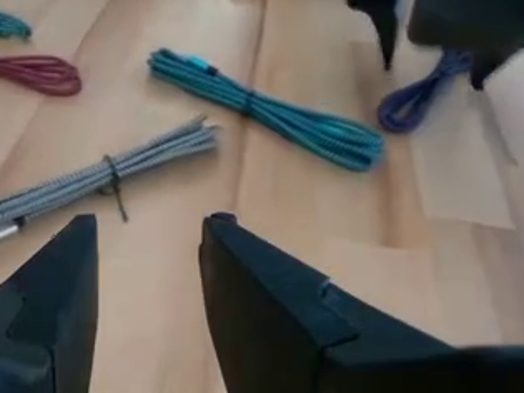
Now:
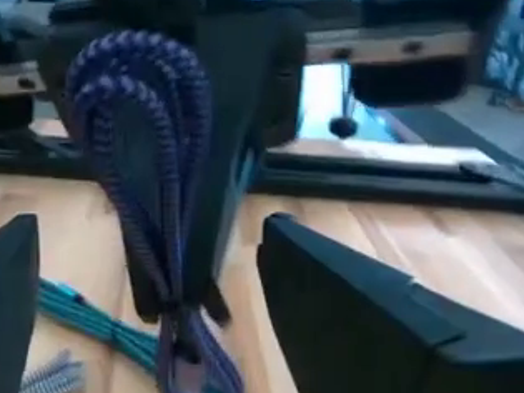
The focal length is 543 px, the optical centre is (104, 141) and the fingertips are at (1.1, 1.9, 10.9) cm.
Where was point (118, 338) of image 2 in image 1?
[253, 108]
